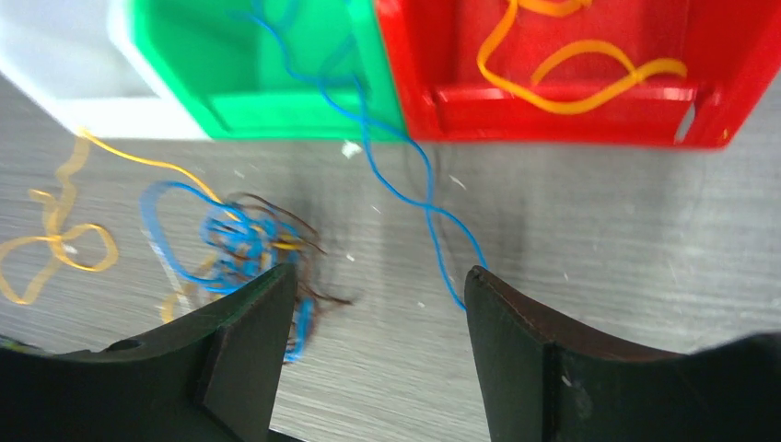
Query: Would the green bin at column 213, row 54 have to move leftward in the picture to reach its centre?
Result: no
Query: Between saying the green bin at column 213, row 54 is on the photo's right and saying it is on the photo's left, which is the mistake, the first or the second?
Result: the first
Query: Scanning sideways across the image, starting from which edge, left or right, would the red plastic bin at column 719, row 34 turn up sooner?
Result: right
